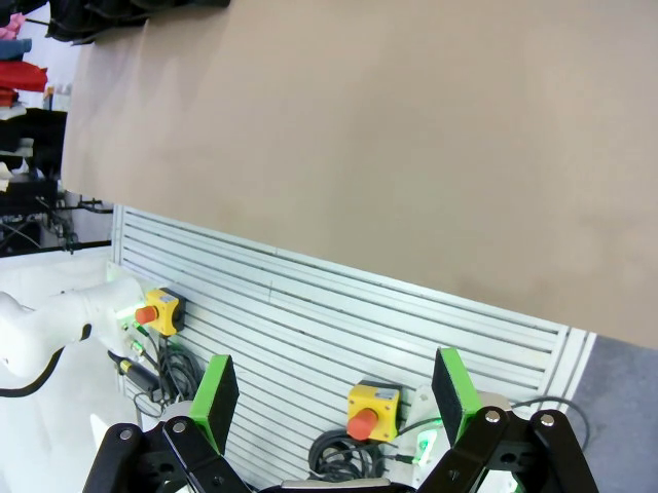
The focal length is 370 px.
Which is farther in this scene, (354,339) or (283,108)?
(354,339)

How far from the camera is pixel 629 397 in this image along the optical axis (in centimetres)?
95.1

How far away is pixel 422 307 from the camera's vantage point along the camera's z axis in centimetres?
53.8

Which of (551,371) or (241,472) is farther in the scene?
(241,472)

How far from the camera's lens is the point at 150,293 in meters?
0.745

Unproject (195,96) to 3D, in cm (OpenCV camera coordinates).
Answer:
(-20.4, -24.1, 51.3)

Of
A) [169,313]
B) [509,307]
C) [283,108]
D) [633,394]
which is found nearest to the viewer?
[509,307]

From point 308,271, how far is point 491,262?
32.7 cm

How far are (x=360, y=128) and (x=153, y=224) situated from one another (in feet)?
1.936

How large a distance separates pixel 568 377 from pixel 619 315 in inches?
7.51

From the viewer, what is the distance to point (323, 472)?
61.0 centimetres

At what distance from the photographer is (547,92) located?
31.1 cm

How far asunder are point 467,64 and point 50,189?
10.609 feet

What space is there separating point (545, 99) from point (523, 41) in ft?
0.224

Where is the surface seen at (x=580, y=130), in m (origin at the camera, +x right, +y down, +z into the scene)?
(0.253, -0.123, 0.302)

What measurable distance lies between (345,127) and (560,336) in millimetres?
407

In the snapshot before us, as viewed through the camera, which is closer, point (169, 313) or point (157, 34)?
point (157, 34)

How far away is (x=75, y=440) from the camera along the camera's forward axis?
46.66 inches

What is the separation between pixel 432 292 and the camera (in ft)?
1.736

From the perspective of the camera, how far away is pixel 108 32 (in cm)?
62.0

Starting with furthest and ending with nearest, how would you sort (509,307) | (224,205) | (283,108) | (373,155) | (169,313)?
(169,313) > (224,205) > (283,108) > (373,155) > (509,307)

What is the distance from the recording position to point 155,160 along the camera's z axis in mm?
567

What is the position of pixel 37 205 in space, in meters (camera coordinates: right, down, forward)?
(-2.453, -0.399, 2.441)
